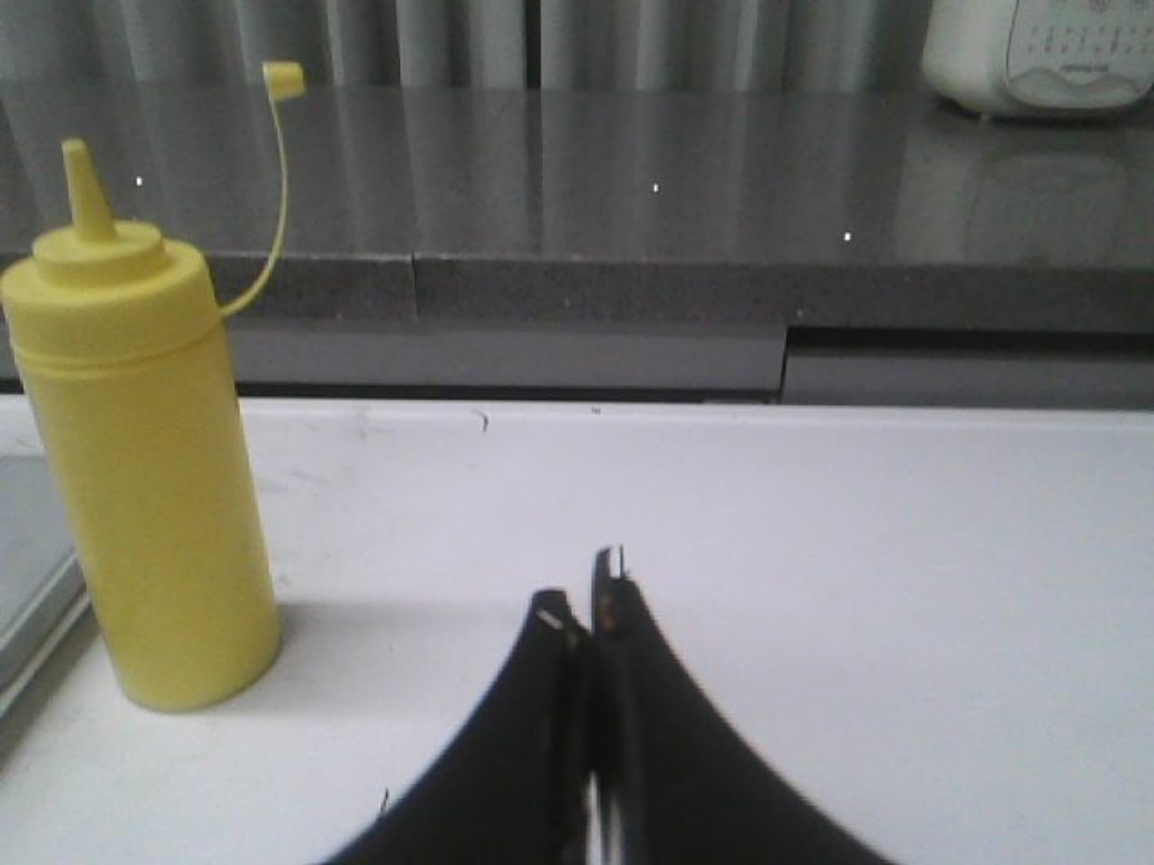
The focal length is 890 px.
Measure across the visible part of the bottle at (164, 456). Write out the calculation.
True span ≈ 20.3 cm
Edges: (66, 143), (237, 688)
Apparent span = sqrt((237 - 66)^2 + (688 - 143)^2) = 571 px
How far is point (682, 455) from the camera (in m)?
0.513
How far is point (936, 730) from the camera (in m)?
0.336
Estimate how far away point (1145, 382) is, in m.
0.556
